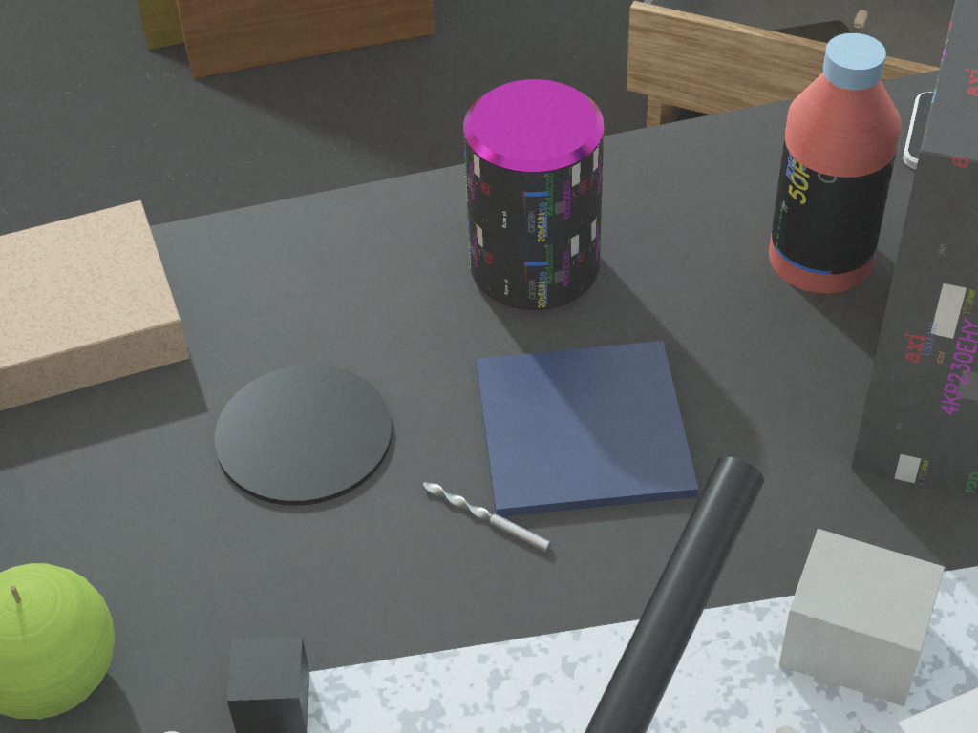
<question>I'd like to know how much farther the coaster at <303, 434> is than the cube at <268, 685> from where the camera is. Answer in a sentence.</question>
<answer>The coaster at <303, 434> is farther from the camera than the cube at <268, 685> by 133 mm.</answer>
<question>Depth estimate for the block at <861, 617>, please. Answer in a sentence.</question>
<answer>The camera's distance to the block at <861, 617> comes out to 736 mm.</answer>
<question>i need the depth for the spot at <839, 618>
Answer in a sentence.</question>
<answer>The spot at <839, 618> appears at a camera distance of 736 mm.</answer>
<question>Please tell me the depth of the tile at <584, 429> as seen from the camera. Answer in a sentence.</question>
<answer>The tile at <584, 429> sits 864 mm from the camera.</answer>
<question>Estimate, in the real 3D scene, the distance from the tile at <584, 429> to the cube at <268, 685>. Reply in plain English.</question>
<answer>Straight-line distance, the tile at <584, 429> to the cube at <268, 685>: 223 mm.</answer>
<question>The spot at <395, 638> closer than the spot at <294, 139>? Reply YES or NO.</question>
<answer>YES</answer>
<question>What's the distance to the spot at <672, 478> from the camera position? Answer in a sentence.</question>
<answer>Relative to the camera, the spot at <672, 478> sits at a depth of 841 mm.</answer>
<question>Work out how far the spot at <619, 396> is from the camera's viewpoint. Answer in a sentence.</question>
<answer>The camera is separated from the spot at <619, 396> by 879 mm.</answer>
